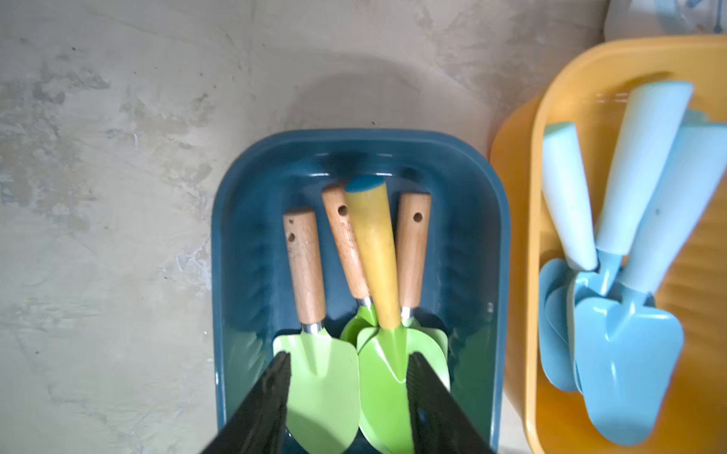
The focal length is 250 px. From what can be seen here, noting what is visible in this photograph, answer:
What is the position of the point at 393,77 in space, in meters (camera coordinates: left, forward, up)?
(-0.029, 0.189, 0.100)

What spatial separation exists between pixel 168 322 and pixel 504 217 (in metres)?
0.257

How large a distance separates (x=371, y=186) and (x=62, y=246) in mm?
250

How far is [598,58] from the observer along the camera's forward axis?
5.03 inches

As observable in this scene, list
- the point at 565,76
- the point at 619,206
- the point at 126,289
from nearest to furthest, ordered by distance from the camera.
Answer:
the point at 565,76, the point at 619,206, the point at 126,289

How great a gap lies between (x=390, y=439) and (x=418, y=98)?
243 millimetres

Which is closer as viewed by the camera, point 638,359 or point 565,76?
point 565,76

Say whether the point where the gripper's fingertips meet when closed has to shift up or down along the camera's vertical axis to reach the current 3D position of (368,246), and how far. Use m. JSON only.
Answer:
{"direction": "up", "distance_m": 0.036}

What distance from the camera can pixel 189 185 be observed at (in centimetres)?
19.8

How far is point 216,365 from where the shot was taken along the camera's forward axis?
142mm

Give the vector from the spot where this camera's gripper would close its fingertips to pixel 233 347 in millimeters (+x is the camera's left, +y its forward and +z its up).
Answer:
(72, 57, -20)

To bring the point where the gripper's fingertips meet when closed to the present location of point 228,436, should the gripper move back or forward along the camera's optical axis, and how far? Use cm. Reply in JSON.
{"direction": "back", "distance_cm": 3.6}

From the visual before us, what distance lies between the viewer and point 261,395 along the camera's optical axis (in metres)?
0.072

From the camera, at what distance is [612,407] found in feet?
0.581

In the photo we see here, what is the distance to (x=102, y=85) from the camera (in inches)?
7.42

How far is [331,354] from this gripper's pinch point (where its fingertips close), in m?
0.110

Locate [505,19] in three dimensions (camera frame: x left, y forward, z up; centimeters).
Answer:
(-11.1, 18.5, 13.8)

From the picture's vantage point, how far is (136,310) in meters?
0.207

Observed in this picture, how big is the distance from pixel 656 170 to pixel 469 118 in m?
0.112

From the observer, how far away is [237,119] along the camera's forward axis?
192mm

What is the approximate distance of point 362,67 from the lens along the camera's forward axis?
18.8cm

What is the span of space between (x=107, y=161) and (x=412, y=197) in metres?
0.231

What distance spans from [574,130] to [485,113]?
0.057m

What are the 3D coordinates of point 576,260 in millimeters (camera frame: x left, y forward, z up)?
(-159, 181, -26)

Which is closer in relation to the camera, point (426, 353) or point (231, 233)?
point (231, 233)

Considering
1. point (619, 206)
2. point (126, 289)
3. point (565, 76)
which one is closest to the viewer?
point (565, 76)
